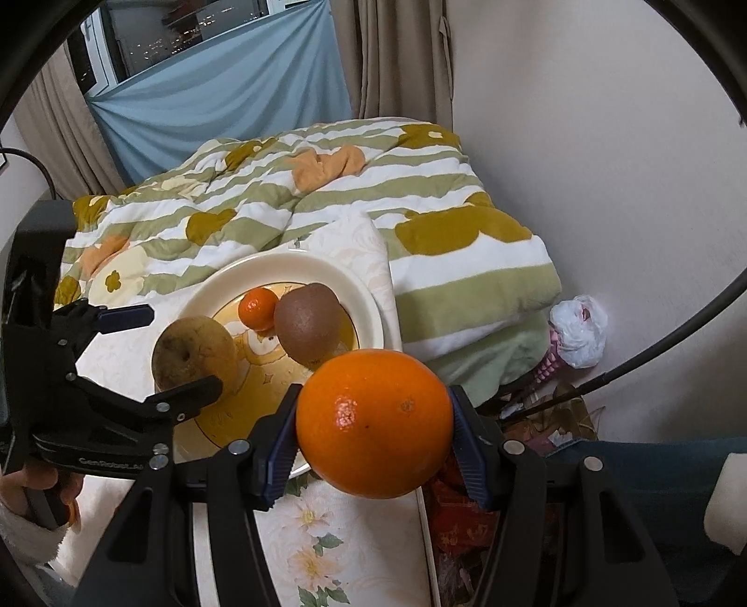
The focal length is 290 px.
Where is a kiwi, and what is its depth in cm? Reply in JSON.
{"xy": [309, 313], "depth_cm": 19.8}
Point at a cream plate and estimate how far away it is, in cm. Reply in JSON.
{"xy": [268, 371], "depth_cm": 22.0}
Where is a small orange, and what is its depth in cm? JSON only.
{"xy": [374, 416], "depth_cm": 8.3}
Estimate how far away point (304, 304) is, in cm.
20.1
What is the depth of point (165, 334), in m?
0.171
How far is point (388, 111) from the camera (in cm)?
103.2
